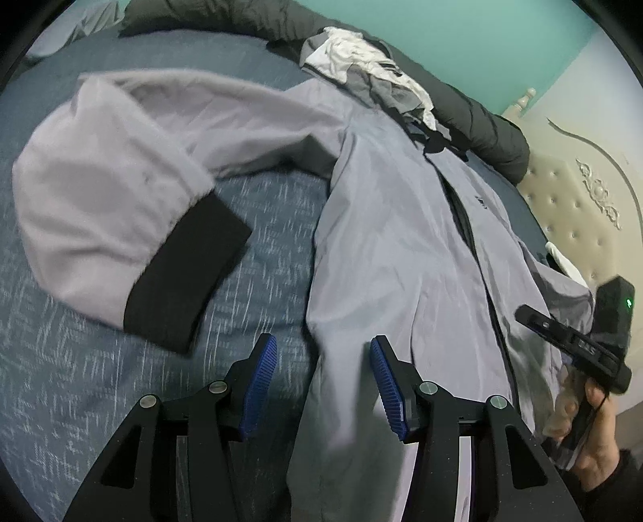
Compare the spot at pixel 373,284 with the spot at pixel 503,272: which one is closer to the camera?
the spot at pixel 373,284
Compare the spot at pixel 388,214 with the spot at pixel 290,379: which one is closer to the camera?
the spot at pixel 290,379
Compare the spot at pixel 510,200 with the spot at pixel 325,310: which one is closer to the camera?
the spot at pixel 325,310
distance camera the spot at pixel 187,262
(in centimeters)
about 11.6 cm
how far is it the spot at pixel 510,200 to the spot at pixel 503,272
(in centimeters)
about 70.3 cm
